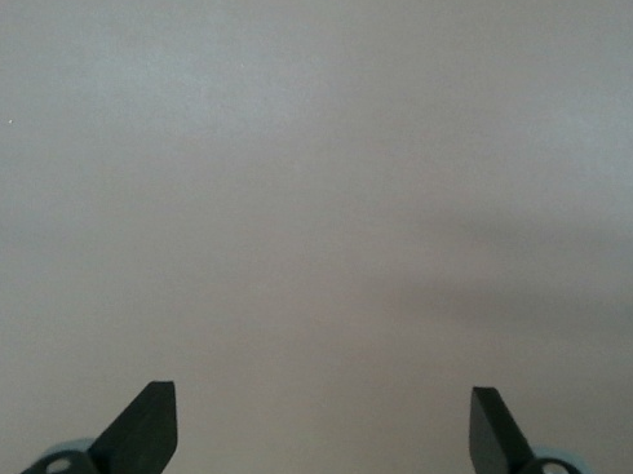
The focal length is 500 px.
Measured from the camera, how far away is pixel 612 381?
616 mm

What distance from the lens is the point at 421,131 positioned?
58.6 centimetres

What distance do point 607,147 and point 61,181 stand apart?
66.3cm

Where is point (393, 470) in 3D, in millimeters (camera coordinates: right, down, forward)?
(102, 309, 658)

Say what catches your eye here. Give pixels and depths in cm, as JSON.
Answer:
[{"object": "table", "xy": [323, 408], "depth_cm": 65.2}]

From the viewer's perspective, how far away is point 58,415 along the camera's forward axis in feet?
2.237

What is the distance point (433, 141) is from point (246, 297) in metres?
0.300

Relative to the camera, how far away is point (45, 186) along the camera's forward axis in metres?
0.633

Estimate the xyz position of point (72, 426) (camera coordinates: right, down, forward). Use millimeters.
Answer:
(-318, 249, 683)

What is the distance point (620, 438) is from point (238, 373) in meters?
0.505

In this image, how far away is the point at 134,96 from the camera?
606mm

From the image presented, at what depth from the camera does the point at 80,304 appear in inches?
25.76

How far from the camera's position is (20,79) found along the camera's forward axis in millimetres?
613

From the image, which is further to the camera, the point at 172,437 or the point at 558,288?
the point at 558,288

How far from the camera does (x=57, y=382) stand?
675 millimetres

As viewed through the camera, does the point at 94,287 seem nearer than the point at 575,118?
No

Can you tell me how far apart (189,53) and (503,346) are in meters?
0.524
